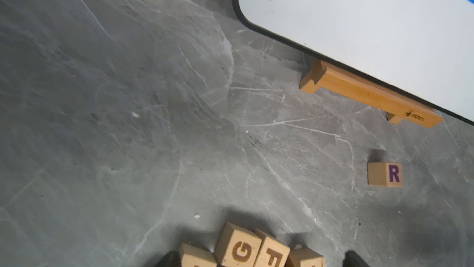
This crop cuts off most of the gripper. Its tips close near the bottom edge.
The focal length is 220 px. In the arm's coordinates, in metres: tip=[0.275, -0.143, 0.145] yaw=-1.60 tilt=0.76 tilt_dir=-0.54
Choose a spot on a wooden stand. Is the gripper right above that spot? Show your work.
Wooden stand: pixel (327, 77)
Spot straight below the gripper: (209, 215)
Error right in the picture ≈ 0.100 m
Error up in the picture ≈ 0.127 m
Picture right, in the arm's axes = (cos(yaw), sin(yaw)) = (cos(-1.60), sin(-1.60)) = (-0.029, -1.000)
Picture up, in the arm's axes = (-sin(yaw), cos(yaw)) = (1.000, -0.029)
Move = error right × picture right + error up × picture up = 0.100 × (-0.029, -1.000) + 0.127 × (1.000, -0.029) = (0.124, -0.104) m
Goal = tip + move = (0.275, -0.143) + (0.124, -0.104) = (0.399, -0.247) m
Distance to move = √(0.124² + (-0.104)²) = 0.162 m
Lined up (within 0.02 m)? 0.162 ≥ 0.02, so no
